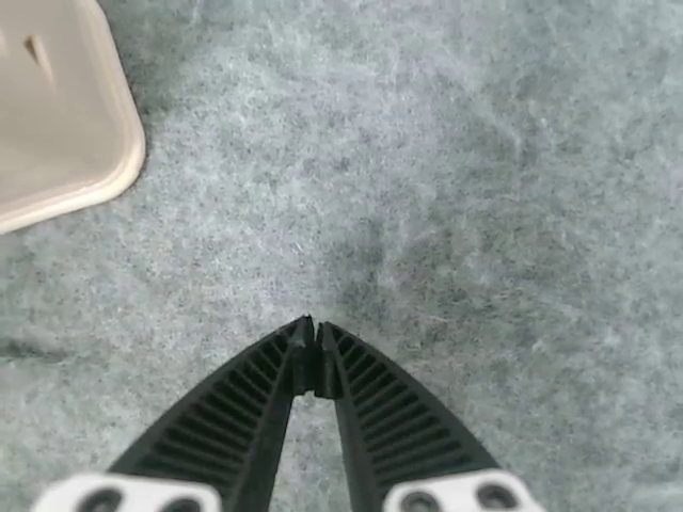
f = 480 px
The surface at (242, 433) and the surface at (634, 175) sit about 13.4 centimetres from each other.
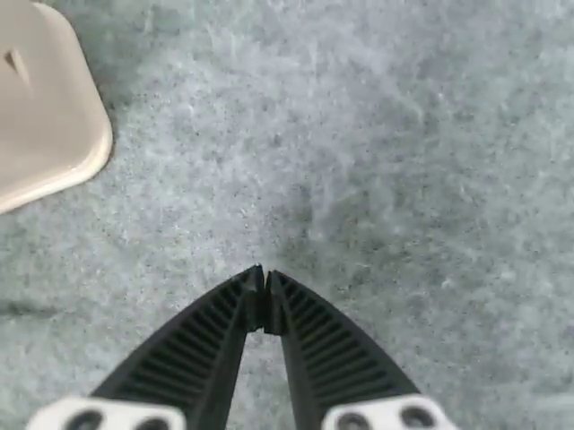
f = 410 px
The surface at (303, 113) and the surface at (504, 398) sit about 12.5 centimetres from each other.
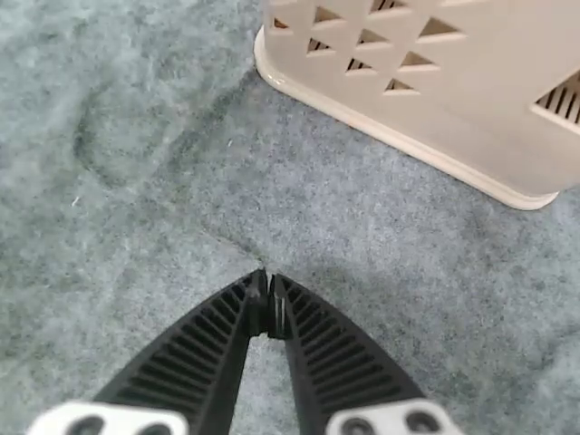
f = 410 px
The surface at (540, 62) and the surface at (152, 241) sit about 13.3 centimetres from each other.
